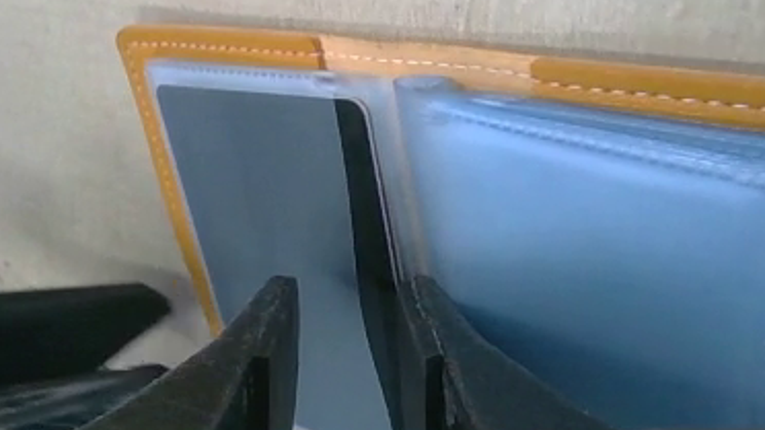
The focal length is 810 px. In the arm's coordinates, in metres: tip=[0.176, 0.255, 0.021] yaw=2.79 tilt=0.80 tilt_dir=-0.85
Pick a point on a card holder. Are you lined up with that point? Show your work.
Card holder: pixel (685, 274)
Where the gripper would land if lowered vertically: (373, 277)
Offset right in the image: about 0.056 m
Offset up in the image: about 0.028 m
Image right, in the arm's axes = (cos(yaw), sin(yaw)) = (cos(2.79), sin(2.79)) = (-0.939, 0.344)
Image up, in the arm's axes = (-sin(yaw), cos(yaw)) = (-0.344, -0.939)
Move = offset right * image right + offset up * image up = 0.056 * (-0.939, 0.344) + 0.028 * (-0.344, -0.939) = (-0.062, -0.007) m
Target = tip + move = (0.176, 0.255) + (-0.062, -0.007) = (0.114, 0.248) m
Length of the move = sqrt((-0.062)^2 + (-0.007)^2) = 0.062 m
Lined up (within 0.02 m)? 0.062 >= 0.02, so no
